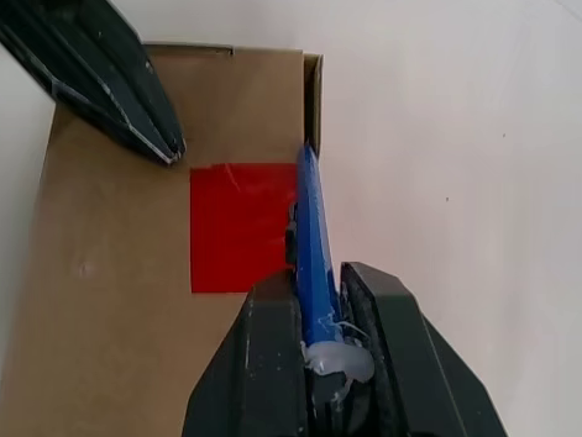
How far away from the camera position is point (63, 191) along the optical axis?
151 mm

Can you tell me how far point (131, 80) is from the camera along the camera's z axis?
0.15 m

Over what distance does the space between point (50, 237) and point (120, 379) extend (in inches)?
1.90

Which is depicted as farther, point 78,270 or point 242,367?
point 78,270

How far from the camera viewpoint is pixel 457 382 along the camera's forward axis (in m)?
0.06

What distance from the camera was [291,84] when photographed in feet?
0.57

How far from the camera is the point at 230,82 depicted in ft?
0.56

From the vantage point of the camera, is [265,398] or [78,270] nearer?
[265,398]

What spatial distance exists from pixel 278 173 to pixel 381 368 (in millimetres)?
101

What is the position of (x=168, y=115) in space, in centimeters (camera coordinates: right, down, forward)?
(-3.8, -3.2, 15.5)

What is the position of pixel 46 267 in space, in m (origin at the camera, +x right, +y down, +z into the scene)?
(-0.071, 0.014, 0.140)

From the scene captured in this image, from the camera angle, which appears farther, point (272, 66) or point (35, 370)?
point (272, 66)

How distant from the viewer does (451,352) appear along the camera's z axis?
0.07 metres

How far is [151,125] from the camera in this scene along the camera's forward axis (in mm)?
150

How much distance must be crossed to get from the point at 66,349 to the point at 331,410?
0.315 feet

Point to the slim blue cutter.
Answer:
(312, 230)

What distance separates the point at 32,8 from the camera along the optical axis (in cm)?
13.9

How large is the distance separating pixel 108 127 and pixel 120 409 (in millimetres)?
83
